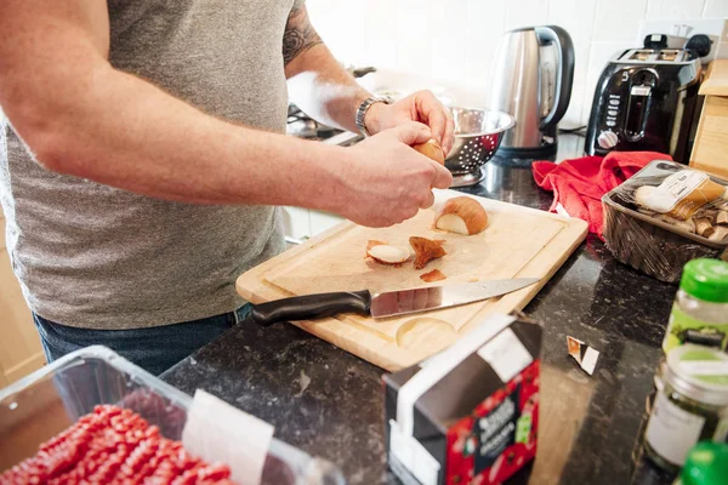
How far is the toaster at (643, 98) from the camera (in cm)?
119.4
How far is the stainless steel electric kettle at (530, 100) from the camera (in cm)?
136.6
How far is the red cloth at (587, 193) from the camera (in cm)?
108.7
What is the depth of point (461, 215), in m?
0.95
